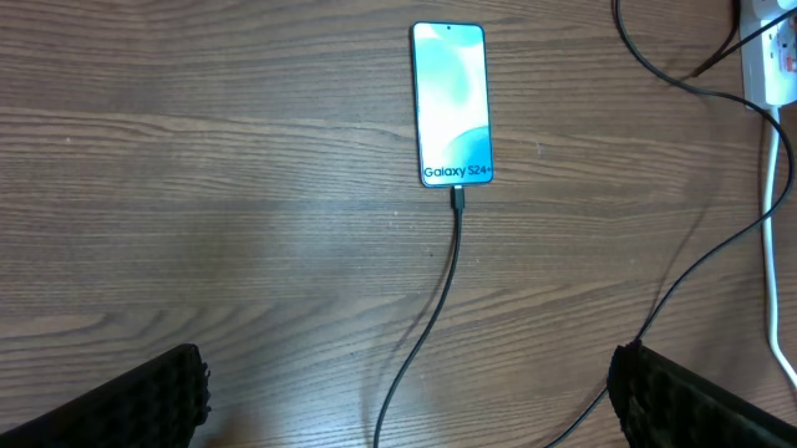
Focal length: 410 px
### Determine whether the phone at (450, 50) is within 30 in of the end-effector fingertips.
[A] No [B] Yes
B

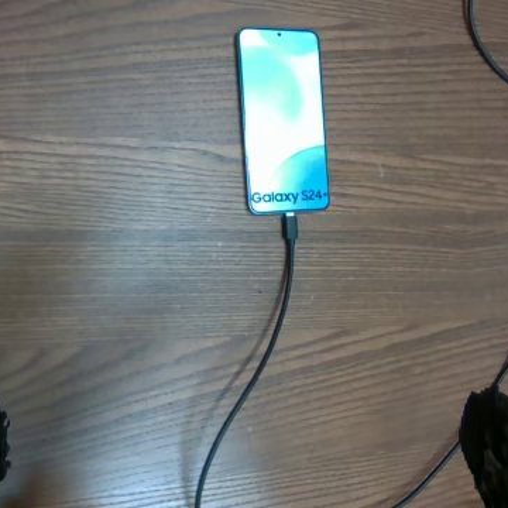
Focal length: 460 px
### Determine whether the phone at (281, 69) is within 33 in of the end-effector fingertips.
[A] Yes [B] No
A

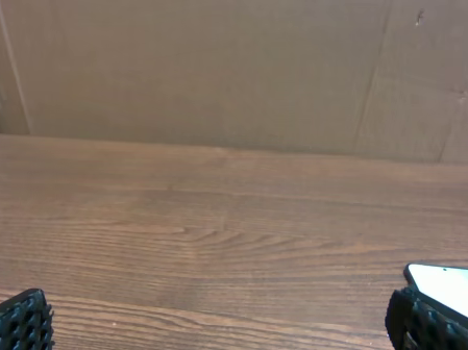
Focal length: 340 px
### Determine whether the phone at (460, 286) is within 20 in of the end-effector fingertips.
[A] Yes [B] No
A

